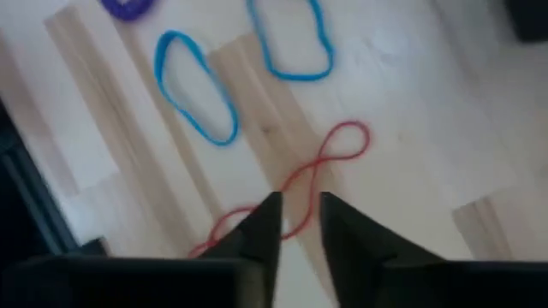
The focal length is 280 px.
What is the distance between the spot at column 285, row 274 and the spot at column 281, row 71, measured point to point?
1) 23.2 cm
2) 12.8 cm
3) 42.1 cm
2)
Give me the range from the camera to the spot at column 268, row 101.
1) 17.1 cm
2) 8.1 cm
1)
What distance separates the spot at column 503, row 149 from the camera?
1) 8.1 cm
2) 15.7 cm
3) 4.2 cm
2)
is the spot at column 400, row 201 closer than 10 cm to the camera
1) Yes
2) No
2)
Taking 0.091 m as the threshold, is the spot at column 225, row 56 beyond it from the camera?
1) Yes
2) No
1)
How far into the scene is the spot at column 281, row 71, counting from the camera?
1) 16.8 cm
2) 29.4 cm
1)
